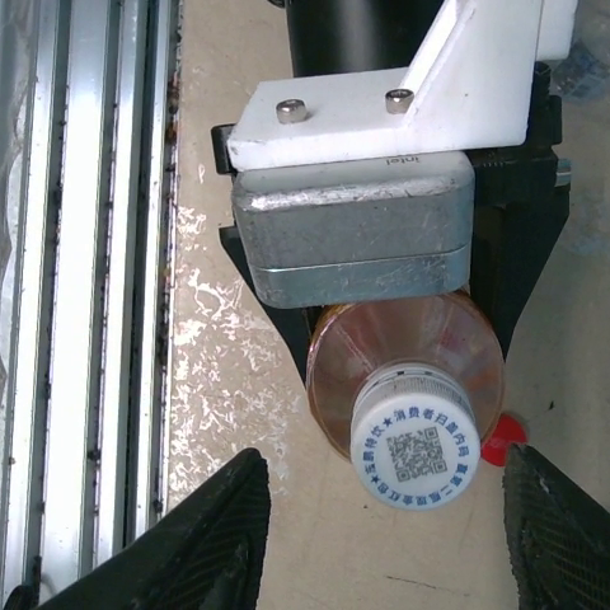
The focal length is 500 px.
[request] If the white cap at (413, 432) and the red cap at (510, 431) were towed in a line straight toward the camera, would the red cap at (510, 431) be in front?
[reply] no
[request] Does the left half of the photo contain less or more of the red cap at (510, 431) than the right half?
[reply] less
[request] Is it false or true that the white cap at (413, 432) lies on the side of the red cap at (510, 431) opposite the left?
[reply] false
